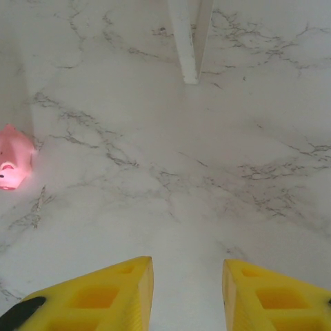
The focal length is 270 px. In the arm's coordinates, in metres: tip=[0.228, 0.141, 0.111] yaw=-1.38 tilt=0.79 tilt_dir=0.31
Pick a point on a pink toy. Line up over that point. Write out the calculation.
Pink toy: pixel (7, 159)
Spot straight below the gripper: (207, 269)
Gap right in the image ≈ -0.147 m
Gap up in the image ≈ 0.076 m
Image right, in the arm's axes = (cos(yaw), sin(yaw)) = (cos(-1.38), sin(-1.38)) = (0.190, -0.982)
Image up, in the arm's axes = (-sin(yaw), cos(yaw)) = (0.982, 0.190)
Move = gap right × image right + gap up × image up = -0.147 × (0.190, -0.982) + 0.076 × (0.982, 0.190) = (0.047, 0.159) m
Target = tip + move = (0.228, 0.141) + (0.047, 0.159) = (0.275, 0.300) m
Length of the move = √(0.047² + 0.159²) = 0.166 m
Lined up before the move (within 0.02 m)? 0.166 ≥ 0.02, so no
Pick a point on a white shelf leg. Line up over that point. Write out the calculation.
White shelf leg: pixel (188, 41)
Spot straight below the gripper: (207, 269)
Gap right in the image ≈ -0.006 m
Gap up in the image ≈ 0.144 m
Image right, in the arm's axes = (cos(yaw), sin(yaw)) = (cos(-1.38), sin(-1.38)) = (0.190, -0.982)
Image up, in the arm's axes = (-sin(yaw), cos(yaw)) = (0.982, 0.190)
Move = gap right × image right + gap up × image up = -0.006 × (0.190, -0.982) + 0.144 × (0.982, 0.190) = (0.140, 0.033) m
Target = tip + move = (0.228, 0.141) + (0.140, 0.033) = (0.368, 0.174) m
Length of the move = √(0.140² + 0.033²) = 0.144 m
Lined up before the move (within 0.02 m)? 0.144 ≥ 0.02, so no
